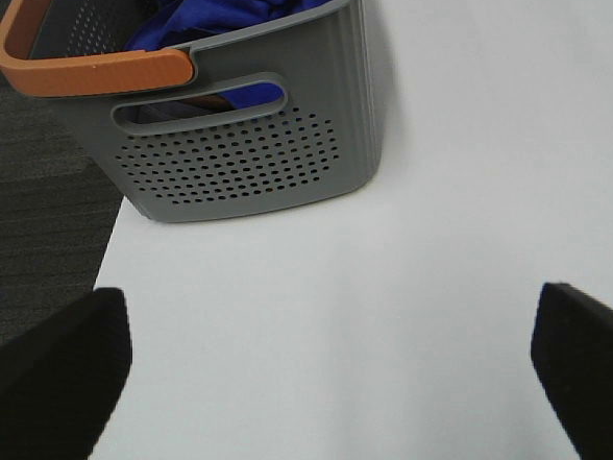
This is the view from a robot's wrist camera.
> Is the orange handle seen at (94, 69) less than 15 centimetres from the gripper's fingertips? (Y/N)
N
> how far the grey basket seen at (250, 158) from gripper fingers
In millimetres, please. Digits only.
289
